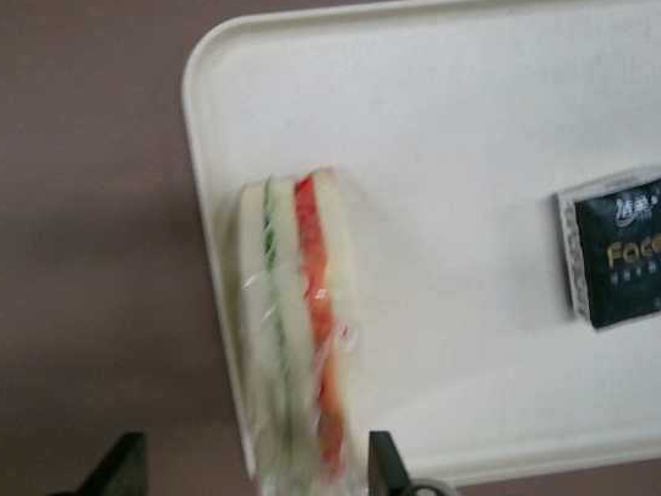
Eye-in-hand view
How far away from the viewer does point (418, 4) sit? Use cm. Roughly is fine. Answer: about 23 centimeters
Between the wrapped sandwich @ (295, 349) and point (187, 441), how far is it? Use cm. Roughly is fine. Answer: about 13 centimeters
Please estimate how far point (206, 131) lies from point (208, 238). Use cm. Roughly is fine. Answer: about 5 centimeters
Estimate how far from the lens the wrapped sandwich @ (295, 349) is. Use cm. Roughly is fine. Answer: about 20 centimeters
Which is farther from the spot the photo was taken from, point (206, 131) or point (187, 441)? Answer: point (187, 441)
